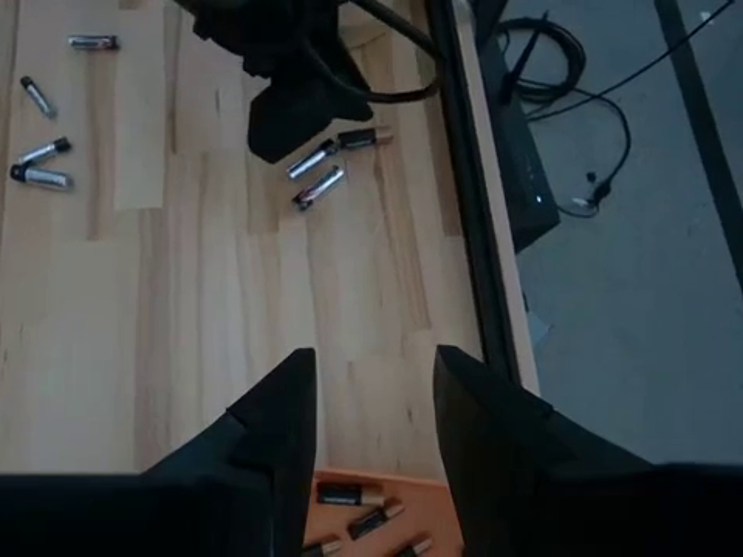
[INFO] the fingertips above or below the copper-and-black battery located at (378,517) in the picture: above
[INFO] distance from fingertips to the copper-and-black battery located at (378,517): 11.8 in
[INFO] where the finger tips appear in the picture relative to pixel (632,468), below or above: above
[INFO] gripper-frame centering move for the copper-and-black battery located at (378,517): right 1.4 in and down 9.2 in
